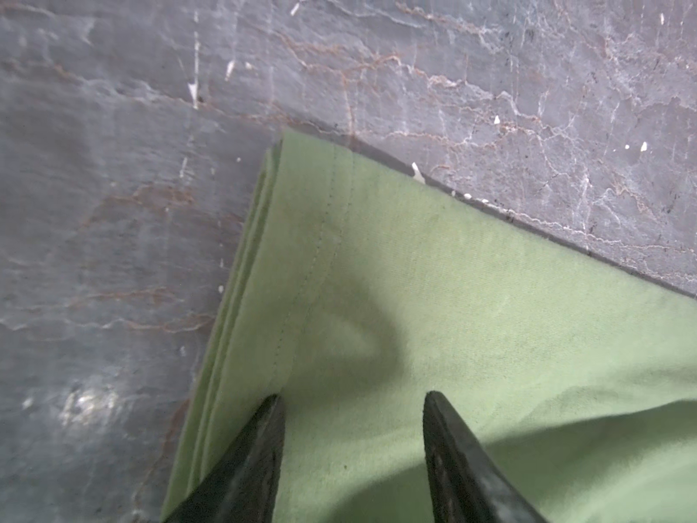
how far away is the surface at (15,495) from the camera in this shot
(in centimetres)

7.8 cm

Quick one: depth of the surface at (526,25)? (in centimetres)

13.1 cm

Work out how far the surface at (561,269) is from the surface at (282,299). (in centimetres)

13.5 cm

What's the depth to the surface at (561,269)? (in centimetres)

14.3 cm

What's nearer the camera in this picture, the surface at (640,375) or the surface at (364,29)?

the surface at (364,29)

